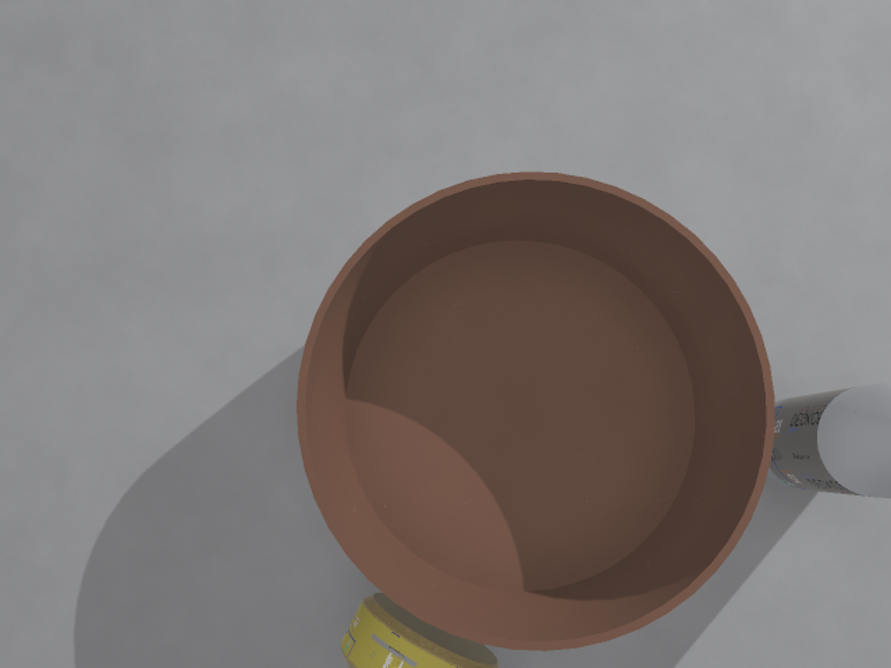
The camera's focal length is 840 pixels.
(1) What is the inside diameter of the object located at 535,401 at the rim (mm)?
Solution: 233
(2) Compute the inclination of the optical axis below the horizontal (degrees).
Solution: 82
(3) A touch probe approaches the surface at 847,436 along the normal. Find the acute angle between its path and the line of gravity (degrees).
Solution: 64
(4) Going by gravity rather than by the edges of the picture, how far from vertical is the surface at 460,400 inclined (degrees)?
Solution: 90
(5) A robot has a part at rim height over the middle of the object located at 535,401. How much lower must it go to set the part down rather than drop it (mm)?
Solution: 90
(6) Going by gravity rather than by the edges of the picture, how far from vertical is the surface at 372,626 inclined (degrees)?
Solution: 41
